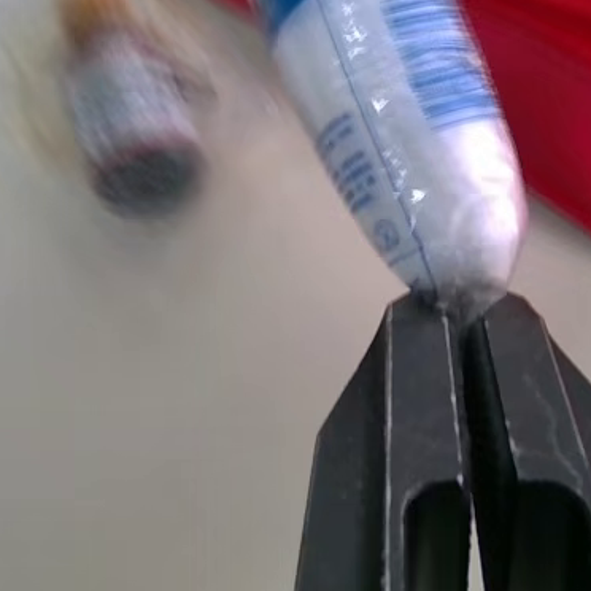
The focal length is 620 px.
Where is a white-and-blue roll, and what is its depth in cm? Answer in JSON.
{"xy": [382, 64], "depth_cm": 8.7}
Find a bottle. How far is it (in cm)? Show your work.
Position in the image: (134, 126)
Opposite edges: (72, 111), (180, 80)
Span in the image = sqrt((180 - 72)^2 + (111 - 80)^2) = 112 px
Physical span: about 3.1 cm
Depth = focal length * physical span / span in the image = 620 * 3.1 / 112 = 17.2 cm
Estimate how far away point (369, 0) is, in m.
0.088
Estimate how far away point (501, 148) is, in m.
0.089
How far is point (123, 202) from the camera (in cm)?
16.8
